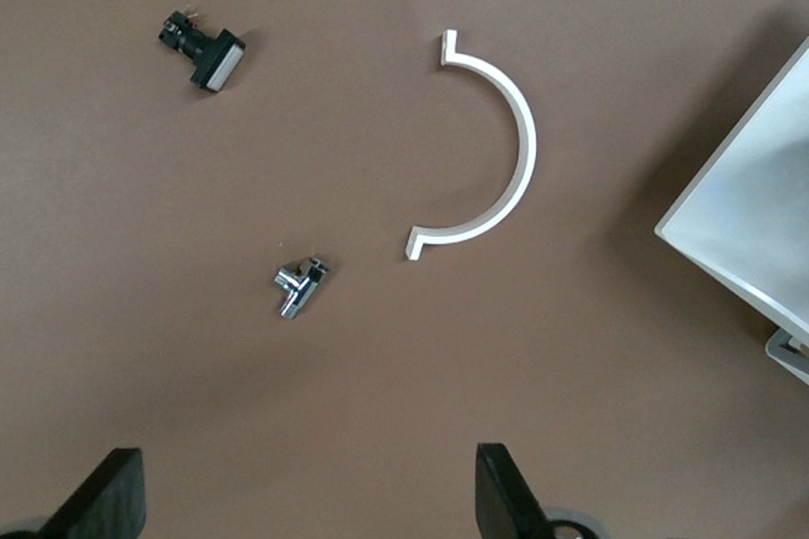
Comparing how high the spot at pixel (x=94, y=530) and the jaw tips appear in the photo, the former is lower.
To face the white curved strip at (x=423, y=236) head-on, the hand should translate 7.4 cm to the right and 4.2 cm up.
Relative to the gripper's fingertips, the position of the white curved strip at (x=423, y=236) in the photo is higher.
